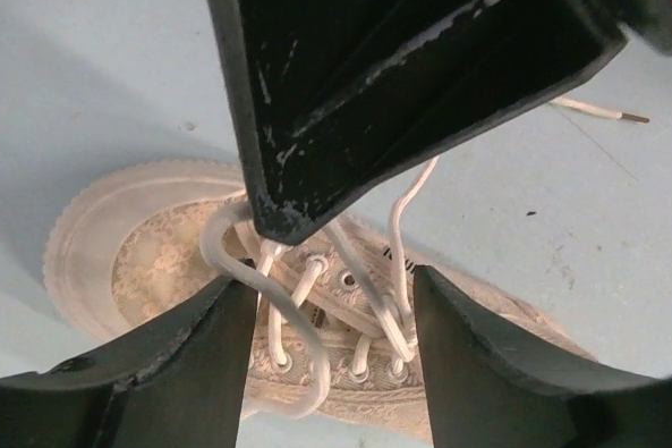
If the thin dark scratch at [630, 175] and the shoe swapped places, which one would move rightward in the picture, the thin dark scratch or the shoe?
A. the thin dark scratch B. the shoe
B
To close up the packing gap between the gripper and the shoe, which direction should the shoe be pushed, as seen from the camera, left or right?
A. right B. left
A
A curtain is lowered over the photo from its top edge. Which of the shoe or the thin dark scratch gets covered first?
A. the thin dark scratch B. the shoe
A
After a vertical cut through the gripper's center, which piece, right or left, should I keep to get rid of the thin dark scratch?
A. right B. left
B
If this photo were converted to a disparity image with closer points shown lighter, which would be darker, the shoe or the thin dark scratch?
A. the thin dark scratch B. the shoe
A
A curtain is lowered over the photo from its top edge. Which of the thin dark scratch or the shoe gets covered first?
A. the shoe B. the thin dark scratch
B
